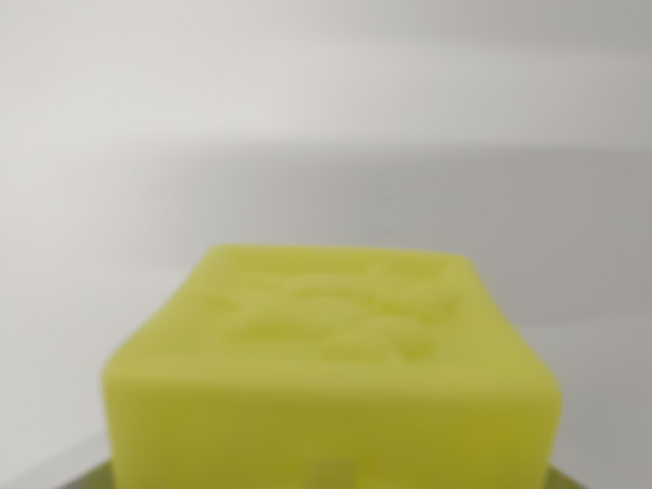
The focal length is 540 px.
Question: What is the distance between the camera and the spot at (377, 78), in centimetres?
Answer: around 16.9 centimetres

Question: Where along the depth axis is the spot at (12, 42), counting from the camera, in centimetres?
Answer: around 17.0 centimetres

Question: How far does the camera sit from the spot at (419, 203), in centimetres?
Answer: around 17.8 centimetres

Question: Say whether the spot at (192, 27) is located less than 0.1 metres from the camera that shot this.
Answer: no

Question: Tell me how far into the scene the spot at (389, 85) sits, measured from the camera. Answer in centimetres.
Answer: around 16.9 centimetres

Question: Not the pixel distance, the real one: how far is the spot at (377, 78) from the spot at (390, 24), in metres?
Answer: around 0.016 metres

